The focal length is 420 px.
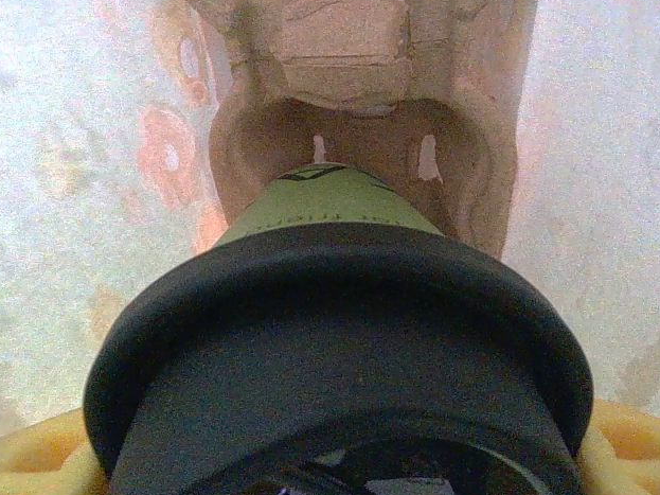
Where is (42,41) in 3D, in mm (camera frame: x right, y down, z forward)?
(-114, -81, 163)

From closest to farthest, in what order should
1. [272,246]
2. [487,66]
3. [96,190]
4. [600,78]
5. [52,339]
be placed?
[272,246] → [487,66] → [600,78] → [96,190] → [52,339]

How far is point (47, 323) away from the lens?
10.00 inches

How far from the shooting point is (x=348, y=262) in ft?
0.187

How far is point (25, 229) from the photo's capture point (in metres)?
0.214

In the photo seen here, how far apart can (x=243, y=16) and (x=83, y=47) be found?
7.8 centimetres

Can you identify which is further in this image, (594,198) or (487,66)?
(594,198)

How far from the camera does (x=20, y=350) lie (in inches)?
10.44

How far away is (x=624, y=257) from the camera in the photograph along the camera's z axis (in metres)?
0.226

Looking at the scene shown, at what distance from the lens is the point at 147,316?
6.1cm

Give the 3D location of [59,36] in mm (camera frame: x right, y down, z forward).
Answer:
(-106, -83, 162)

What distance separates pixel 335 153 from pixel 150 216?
0.103 m

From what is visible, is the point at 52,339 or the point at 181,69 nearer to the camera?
the point at 181,69

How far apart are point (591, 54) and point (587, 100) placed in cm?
1.9

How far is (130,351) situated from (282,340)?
0.027 metres

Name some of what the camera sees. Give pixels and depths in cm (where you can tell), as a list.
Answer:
- takeout coffee (334, 200)
- moulded brown cup carrier (353, 109)
- black lid (342, 342): 5.2 cm

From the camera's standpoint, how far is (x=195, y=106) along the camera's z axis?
0.178m

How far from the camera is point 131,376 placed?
0.217 ft
